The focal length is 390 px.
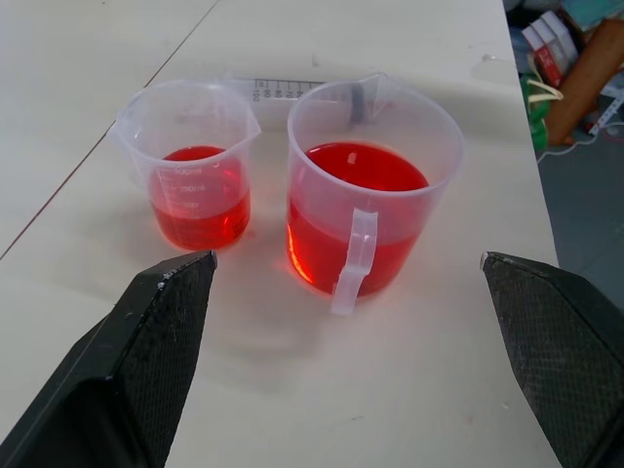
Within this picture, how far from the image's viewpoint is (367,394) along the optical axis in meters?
0.220

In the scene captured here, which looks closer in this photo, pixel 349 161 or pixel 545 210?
pixel 349 161

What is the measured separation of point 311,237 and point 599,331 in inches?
6.27

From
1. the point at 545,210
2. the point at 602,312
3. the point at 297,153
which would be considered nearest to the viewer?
the point at 602,312

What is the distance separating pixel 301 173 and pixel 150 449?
14.2cm

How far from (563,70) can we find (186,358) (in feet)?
5.215

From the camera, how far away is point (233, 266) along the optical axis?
0.260 m

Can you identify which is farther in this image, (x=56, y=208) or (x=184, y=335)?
(x=56, y=208)

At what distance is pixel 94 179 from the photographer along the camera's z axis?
28.9 centimetres

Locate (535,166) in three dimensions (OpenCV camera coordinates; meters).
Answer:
(0.207, -0.068, 0.354)

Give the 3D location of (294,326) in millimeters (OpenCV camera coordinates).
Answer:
(-11, 55, 240)

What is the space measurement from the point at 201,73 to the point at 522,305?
0.381 metres

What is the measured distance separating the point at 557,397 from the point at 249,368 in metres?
0.178

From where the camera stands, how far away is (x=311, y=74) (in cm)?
39.5

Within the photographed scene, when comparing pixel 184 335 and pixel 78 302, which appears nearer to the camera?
pixel 184 335

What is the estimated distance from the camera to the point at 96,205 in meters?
0.276

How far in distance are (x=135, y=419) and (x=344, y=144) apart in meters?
0.215

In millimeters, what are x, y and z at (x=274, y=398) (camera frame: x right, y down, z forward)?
(-22, 89, 213)

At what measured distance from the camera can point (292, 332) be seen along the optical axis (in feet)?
0.778

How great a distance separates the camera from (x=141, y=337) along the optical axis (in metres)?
0.062

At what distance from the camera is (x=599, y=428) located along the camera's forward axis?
0.062 metres

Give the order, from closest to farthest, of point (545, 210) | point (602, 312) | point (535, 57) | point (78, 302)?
point (602, 312) < point (78, 302) < point (545, 210) < point (535, 57)

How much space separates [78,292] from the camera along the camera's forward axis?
9.37 inches
